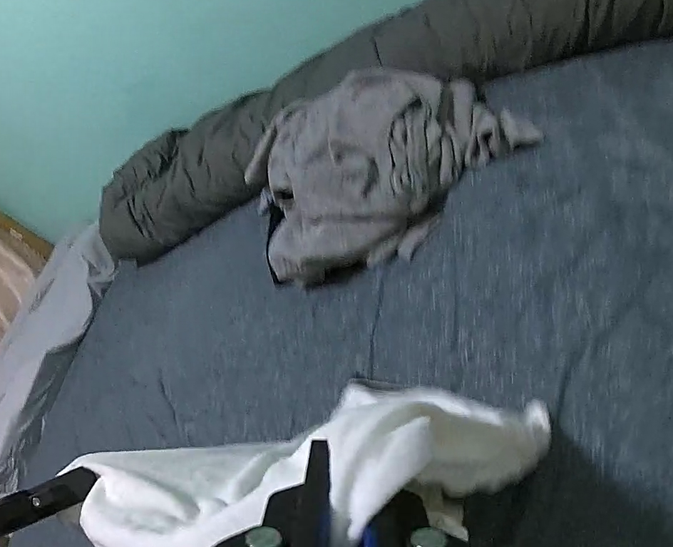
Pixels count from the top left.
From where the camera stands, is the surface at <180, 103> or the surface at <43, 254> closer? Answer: surface at <180, 103>
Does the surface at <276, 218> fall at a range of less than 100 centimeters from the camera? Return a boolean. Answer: true
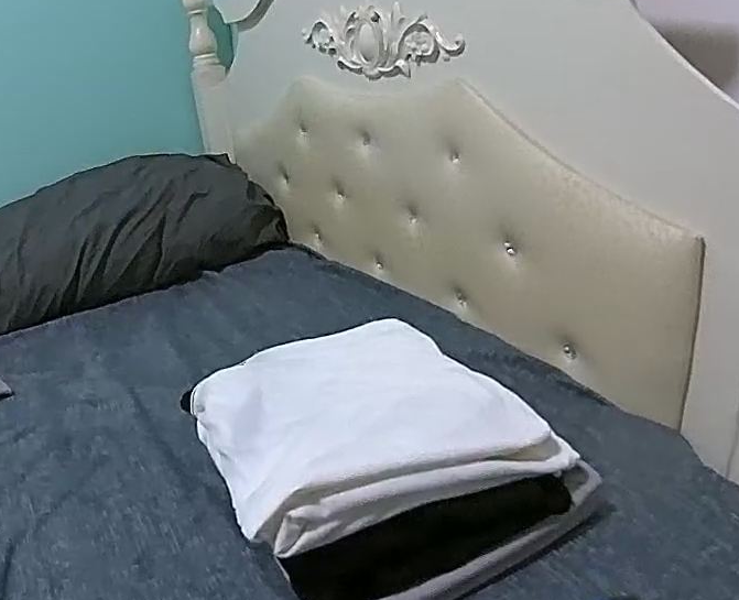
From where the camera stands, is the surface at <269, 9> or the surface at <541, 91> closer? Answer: surface at <541, 91>
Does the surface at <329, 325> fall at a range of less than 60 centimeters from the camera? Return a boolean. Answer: false
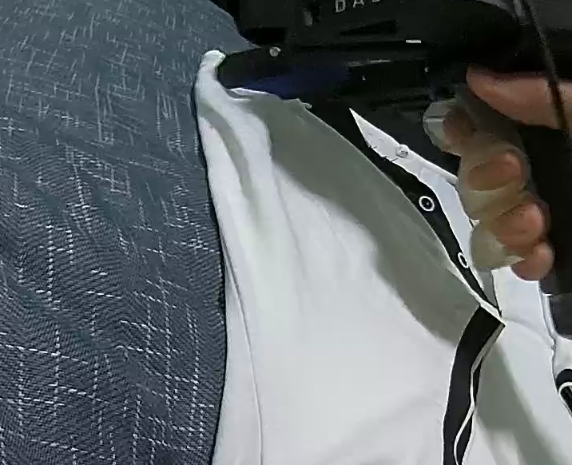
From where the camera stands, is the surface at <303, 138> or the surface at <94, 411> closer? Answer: surface at <94, 411>
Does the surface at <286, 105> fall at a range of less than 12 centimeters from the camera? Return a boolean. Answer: false
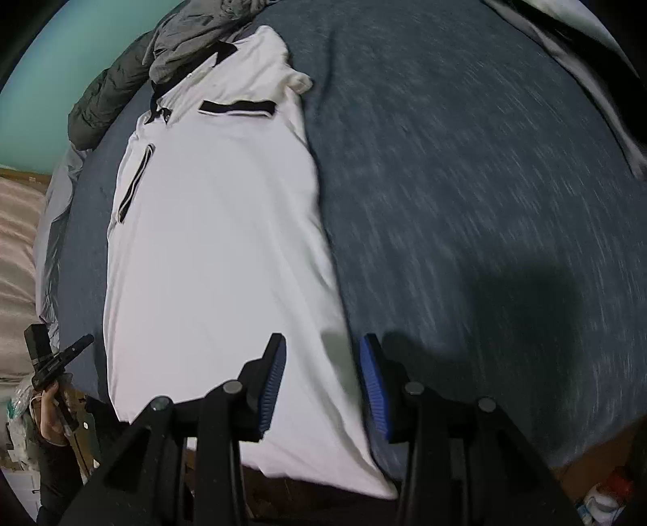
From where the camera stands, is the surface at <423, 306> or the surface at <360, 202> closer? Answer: surface at <423, 306>
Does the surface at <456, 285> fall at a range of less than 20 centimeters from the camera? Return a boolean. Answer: true
